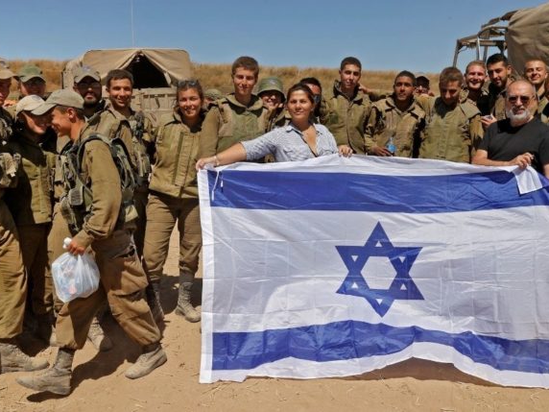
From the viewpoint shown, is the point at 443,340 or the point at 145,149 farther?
the point at 145,149

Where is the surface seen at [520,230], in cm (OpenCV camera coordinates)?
(183, 19, 388)

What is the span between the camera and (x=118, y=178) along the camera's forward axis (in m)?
3.48

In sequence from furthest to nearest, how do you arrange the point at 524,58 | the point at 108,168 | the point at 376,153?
the point at 524,58 > the point at 376,153 > the point at 108,168

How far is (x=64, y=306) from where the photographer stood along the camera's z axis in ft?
11.7

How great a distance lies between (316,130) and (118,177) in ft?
5.44

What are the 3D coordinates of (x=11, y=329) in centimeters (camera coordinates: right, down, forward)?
(-206, 97, 394)

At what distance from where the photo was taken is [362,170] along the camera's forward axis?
3.99 meters

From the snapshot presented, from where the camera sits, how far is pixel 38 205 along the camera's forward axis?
423cm

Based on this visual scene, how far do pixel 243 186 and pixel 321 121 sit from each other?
2383 millimetres

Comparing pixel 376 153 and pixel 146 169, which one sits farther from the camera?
pixel 376 153

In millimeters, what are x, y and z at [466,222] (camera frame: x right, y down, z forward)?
(1450, 123, 3923)

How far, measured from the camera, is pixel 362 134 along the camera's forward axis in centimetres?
589

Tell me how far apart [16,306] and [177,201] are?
163 cm

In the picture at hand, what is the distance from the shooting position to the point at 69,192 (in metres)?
3.50

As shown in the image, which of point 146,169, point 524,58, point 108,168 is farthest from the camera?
point 524,58

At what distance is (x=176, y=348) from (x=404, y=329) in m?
1.94

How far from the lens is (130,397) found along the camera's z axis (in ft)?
12.1

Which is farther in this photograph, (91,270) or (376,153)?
(376,153)

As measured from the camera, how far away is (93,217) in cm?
337

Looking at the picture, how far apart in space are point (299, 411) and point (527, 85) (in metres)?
2.98

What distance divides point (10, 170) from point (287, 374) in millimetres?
2577

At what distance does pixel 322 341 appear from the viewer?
3.85 m
